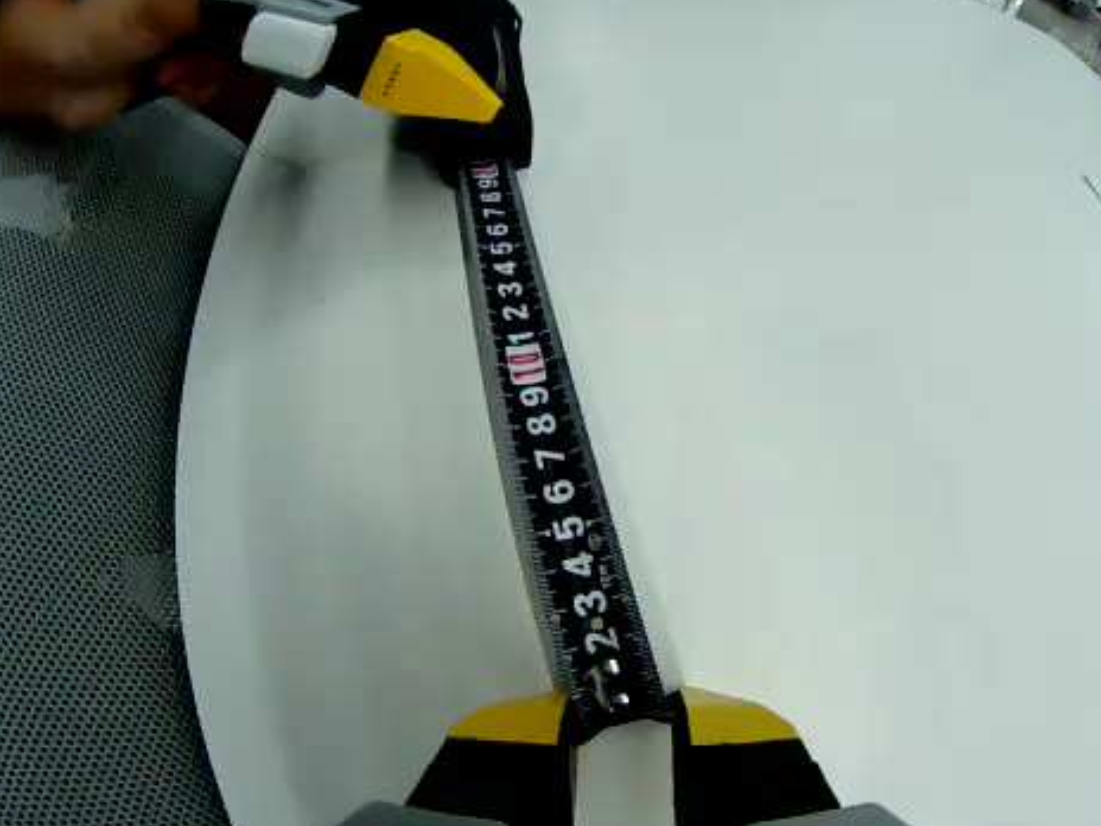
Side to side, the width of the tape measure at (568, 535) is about 2.4 cm.
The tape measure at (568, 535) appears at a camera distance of 12.8 cm.
